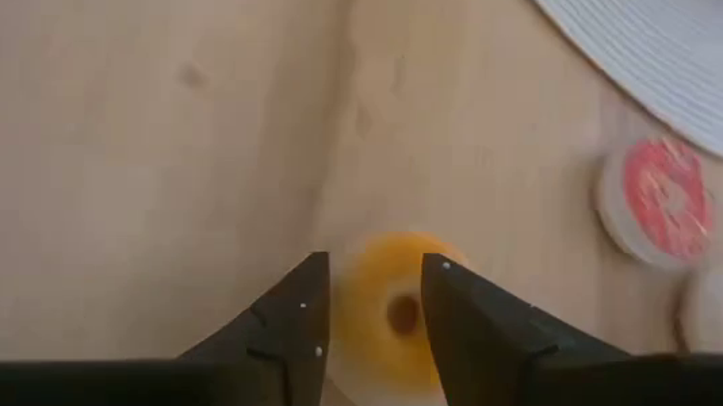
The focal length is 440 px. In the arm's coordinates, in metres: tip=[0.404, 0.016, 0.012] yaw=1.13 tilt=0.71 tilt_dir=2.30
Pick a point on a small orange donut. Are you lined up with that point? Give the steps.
Small orange donut: pixel (393, 322)
Going straight down, the gripper lands at: (373, 274)
Error right in the picture ≈ 0.005 m
Error up in the picture ≈ -0.012 m
Picture right, in the arm's axes = (cos(yaw), sin(yaw)) = (cos(1.13), sin(1.13)) = (0.427, 0.904)
Picture up, in the arm's axes = (-sin(yaw), cos(yaw)) = (-0.904, 0.427)
Move = error right × picture right + error up × picture up = 0.005 × (0.427, 0.904) + (-0.012) × (-0.904, 0.427) = (0.013, -0.001) m
New position = tip + move = (0.404, 0.016) + (0.013, -0.001) = (0.417, 0.015) m
Distance to move = √(0.013² + (-0.001)²) = 0.013 m
Lined up (within 0.02 m)? 0.013 < 0.02, so yes
